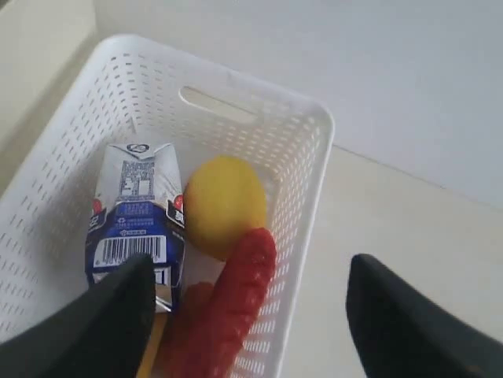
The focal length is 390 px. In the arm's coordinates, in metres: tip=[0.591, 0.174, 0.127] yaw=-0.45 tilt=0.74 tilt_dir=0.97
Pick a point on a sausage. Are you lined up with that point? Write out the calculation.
Sausage: at (227, 303)
Where the gripper would land if it went straight down: (223, 301)
Error right in the picture ≈ 0.002 m
Error up in the picture ≈ -0.001 m
Picture right, in the arm's axes = (cos(yaw), sin(yaw)) = (cos(-0.45), sin(-0.45)) = (0.900, -0.435)
Picture up, in the arm's axes = (-sin(yaw), cos(yaw)) = (0.435, 0.900)
Move = error right × picture right + error up × picture up = 0.002 × (0.900, -0.435) + (-0.001) × (0.435, 0.900) = (0.001, -0.002) m
Goal = tip + move = (0.591, 0.174) + (0.001, -0.002) = (0.592, 0.172) m
Distance to move = √(0.001² + (-0.002)²) = 0.002 m
Lined up (within 0.02 m)? 0.002 < 0.02, so yes
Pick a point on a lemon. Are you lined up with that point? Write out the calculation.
Lemon: at (225, 205)
Where the gripper would land if it went straight down: (223, 301)
Error right in the picture ≈ 0.000 m
Error up in the picture ≈ 0.058 m
Picture right, in the arm's axes = (cos(yaw), sin(yaw)) = (cos(-0.45), sin(-0.45)) = (0.900, -0.435)
Picture up, in the arm's axes = (-sin(yaw), cos(yaw)) = (0.435, 0.900)
Move = error right × picture right + error up × picture up = 0.000 × (0.900, -0.435) + 0.058 × (0.435, 0.900) = (0.025, 0.052) m
Goal = tip + move = (0.591, 0.174) + (0.025, 0.052) = (0.616, 0.226) m
Distance to move = √(0.025² + 0.052²) = 0.058 m
Lined up (within 0.02 m)? 0.058 ≥ 0.02, so no
